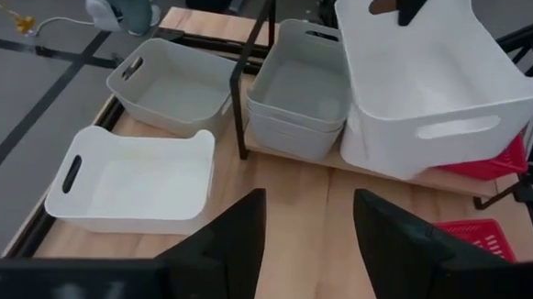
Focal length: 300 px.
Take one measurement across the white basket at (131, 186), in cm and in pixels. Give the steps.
True size ≈ 20.4 cm
Edges: (55, 178), (211, 183)
Size in pixels = sqrt((211 - 55)^2 + (183 - 178)^2) = 156 px
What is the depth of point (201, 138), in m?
0.44
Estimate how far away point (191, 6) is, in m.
2.07
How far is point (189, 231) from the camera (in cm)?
41.5
